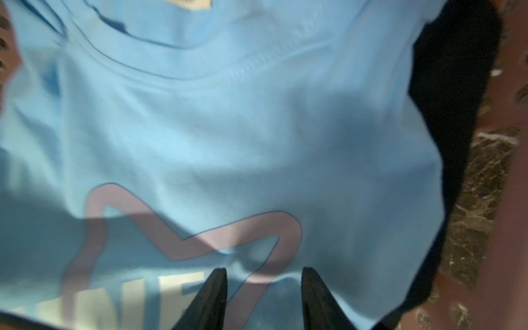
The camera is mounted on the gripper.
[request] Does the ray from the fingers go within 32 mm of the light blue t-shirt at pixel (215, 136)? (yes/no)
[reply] no
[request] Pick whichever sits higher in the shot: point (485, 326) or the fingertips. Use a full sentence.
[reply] In the shot, the fingertips appear higher than point (485, 326).
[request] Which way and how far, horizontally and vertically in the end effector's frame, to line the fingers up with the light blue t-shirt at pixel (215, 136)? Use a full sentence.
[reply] The sideways and vertical offset from the gripper's axis to the light blue t-shirt at pixel (215, 136) is 28 mm to the left and 55 mm up.
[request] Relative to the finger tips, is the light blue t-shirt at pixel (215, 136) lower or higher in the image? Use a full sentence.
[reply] The light blue t-shirt at pixel (215, 136) is higher in the image.
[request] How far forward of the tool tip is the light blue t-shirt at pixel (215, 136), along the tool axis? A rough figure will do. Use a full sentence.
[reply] Projected onto the approach axis, the distance from the fingertips to the light blue t-shirt at pixel (215, 136) comes to 42 mm.
